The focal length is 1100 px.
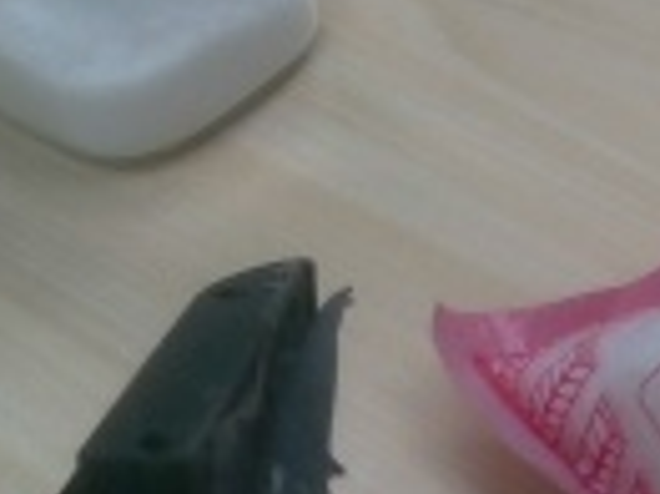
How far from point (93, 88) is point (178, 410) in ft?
0.559

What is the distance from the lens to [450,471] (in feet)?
0.624

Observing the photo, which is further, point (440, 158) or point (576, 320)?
point (440, 158)

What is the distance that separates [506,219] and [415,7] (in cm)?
7.8

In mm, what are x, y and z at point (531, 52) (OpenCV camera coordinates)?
(49, -47, 261)

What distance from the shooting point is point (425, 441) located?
7.68 inches

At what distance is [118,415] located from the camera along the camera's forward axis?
77mm

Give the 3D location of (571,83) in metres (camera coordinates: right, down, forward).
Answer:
(0.057, -0.038, 0.252)

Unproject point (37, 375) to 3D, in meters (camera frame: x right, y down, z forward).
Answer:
(-0.055, 0.025, 0.220)

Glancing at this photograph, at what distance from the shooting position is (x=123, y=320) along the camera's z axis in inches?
8.88

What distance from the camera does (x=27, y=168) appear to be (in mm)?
261

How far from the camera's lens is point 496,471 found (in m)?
0.188

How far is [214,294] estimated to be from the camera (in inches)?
3.85

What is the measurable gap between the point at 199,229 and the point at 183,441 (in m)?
0.168

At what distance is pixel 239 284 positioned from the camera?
9.9cm

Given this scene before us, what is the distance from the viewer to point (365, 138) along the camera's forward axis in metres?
0.249

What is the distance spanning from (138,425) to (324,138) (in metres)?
0.180

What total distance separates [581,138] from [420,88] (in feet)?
0.137
